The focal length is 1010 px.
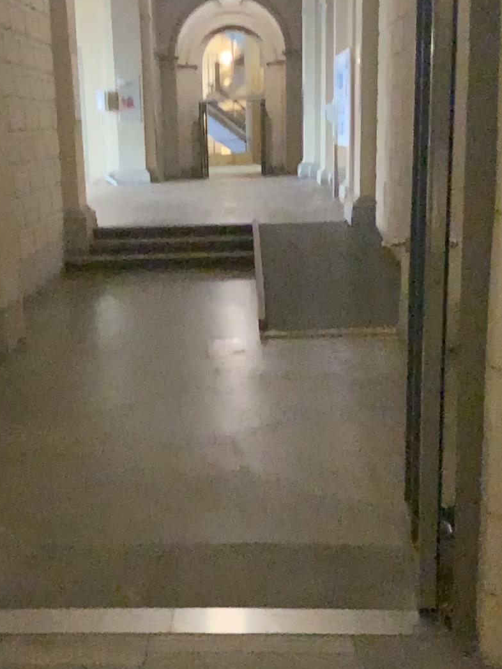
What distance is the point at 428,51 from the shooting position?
2.90 metres

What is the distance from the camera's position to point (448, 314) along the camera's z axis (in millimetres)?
2989

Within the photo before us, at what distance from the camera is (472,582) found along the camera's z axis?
9.47 ft

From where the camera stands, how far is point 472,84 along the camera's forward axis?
2.71 meters

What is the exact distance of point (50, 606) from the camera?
3.13 m

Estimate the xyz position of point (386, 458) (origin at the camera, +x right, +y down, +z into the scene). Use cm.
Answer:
(60, 55, 455)

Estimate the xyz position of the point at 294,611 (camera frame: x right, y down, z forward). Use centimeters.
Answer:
(13, 85, 308)

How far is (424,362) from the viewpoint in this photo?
10.9 feet

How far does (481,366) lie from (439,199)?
1.89 feet

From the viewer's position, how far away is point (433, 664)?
9.16 feet

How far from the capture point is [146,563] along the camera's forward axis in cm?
343

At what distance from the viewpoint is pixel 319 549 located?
356 cm

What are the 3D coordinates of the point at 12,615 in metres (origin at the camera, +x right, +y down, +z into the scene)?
(-0.74, 0.87, 3.07)
